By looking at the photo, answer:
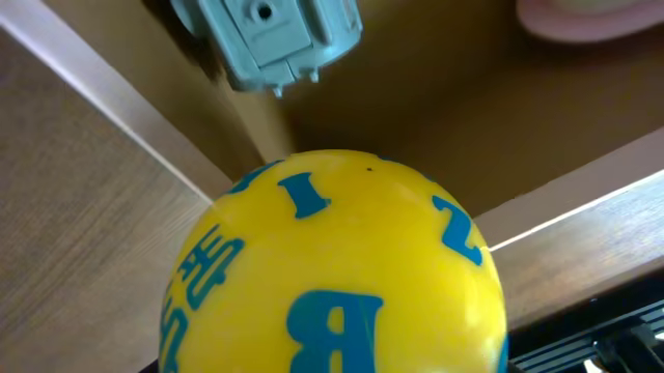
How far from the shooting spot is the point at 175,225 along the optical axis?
0.225m

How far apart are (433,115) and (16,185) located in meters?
0.249

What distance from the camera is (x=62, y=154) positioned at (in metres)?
0.191

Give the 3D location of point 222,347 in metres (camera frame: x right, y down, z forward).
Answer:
(-0.018, 0.026, 0.055)

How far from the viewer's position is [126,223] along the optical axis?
0.222 m

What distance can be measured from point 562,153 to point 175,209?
21.0cm

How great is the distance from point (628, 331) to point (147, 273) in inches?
15.86

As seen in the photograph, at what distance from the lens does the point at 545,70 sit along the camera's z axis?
14.7 centimetres

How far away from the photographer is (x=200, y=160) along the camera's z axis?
9.4cm

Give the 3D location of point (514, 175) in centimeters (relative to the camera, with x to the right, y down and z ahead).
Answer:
(6.4, -0.4, 11.8)

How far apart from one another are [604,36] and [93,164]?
0.254 m

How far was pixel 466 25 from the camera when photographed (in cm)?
15.9

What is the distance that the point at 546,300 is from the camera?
298 millimetres

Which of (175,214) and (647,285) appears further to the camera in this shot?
(647,285)

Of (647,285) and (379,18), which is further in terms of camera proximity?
(647,285)

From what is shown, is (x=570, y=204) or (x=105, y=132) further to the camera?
(x=105, y=132)

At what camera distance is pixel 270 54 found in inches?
3.82

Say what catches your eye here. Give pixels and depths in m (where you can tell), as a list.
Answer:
- yellow ball [332, 269]
- grey-blue toy [272, 41]: 0.095 m
- pink toy [591, 13]
